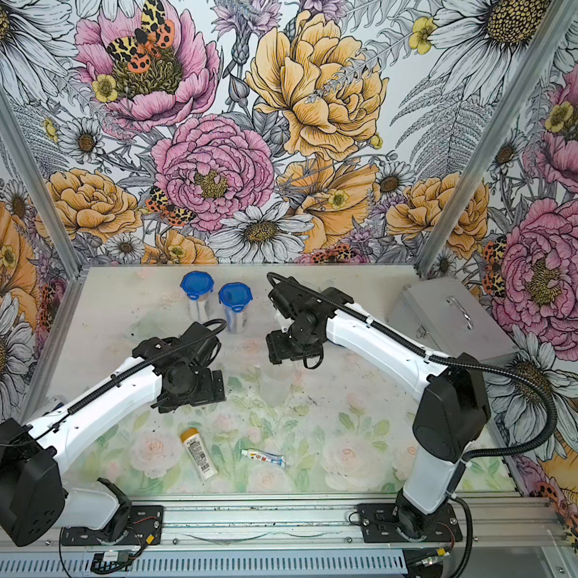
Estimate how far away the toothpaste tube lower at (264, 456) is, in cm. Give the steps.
Opposite edges: (241, 450), (286, 461)
Actual size ≈ 10.4 cm
Apparent size = √((286 − 241)² + (461 − 450)²) = 46 px
Focal length ≈ 370 px
Depth = focal length × actual size / apparent size = 370 × 10.4 / 46 = 83.7 cm
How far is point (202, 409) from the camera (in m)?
0.915
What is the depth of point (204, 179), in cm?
102.9
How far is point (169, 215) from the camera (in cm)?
112.5
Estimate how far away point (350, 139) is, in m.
0.944
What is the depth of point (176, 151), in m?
0.965
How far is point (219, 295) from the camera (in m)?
0.977
